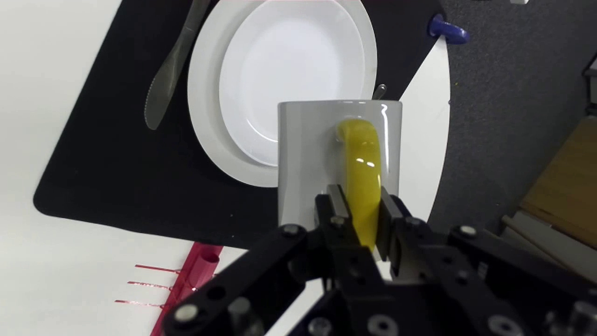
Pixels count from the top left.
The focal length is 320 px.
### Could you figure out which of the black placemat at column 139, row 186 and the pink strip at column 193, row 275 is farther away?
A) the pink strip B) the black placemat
A) the pink strip

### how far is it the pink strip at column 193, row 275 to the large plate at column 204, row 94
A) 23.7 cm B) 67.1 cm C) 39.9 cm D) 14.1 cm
A) 23.7 cm

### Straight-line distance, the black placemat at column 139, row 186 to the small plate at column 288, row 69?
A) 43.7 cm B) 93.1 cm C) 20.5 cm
C) 20.5 cm

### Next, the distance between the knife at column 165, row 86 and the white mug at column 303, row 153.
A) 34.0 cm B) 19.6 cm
B) 19.6 cm

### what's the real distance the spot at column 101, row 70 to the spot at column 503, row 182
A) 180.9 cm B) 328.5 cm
B) 328.5 cm

